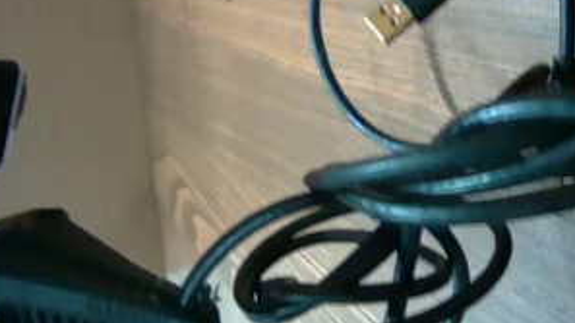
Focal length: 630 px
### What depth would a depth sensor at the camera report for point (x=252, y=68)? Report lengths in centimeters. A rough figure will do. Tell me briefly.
Looking through the camera, point (x=252, y=68) is about 51 centimetres away.

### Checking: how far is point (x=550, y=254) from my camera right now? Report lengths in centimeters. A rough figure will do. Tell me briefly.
From the lens, point (x=550, y=254) is about 24 centimetres away.

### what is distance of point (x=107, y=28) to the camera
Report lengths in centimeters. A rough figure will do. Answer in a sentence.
In this image, the depth of point (x=107, y=28) is roughly 88 centimetres.

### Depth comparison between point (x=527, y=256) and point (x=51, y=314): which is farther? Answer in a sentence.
Of point (x=527, y=256) and point (x=51, y=314), the one farther from the camera is point (x=527, y=256).

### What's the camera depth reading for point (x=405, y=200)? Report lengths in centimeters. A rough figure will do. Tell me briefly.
The photo places point (x=405, y=200) at a depth of 14 centimetres.

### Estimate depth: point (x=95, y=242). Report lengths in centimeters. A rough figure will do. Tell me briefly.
The camera sees point (x=95, y=242) at a depth of 22 centimetres.

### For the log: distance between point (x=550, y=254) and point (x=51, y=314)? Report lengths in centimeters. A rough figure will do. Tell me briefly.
Point (x=550, y=254) and point (x=51, y=314) are 18 centimetres apart.

